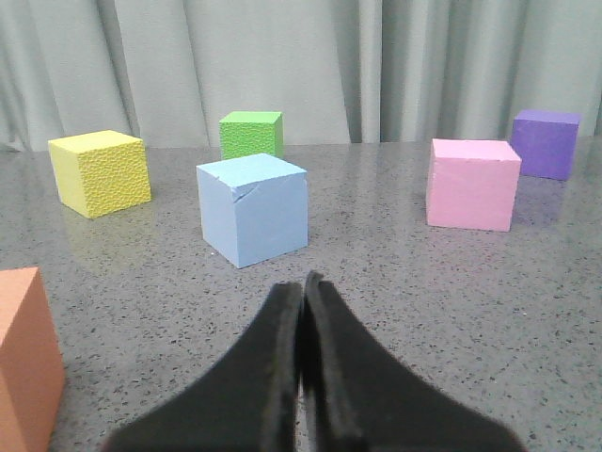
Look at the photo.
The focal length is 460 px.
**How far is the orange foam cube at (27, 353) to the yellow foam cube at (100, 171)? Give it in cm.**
24.9

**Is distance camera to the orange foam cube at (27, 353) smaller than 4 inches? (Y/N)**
N.

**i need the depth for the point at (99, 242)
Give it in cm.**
36.2

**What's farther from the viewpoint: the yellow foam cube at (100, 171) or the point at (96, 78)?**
point at (96, 78)

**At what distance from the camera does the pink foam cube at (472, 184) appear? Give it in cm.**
36.1

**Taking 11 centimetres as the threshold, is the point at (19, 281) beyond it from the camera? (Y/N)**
Y.

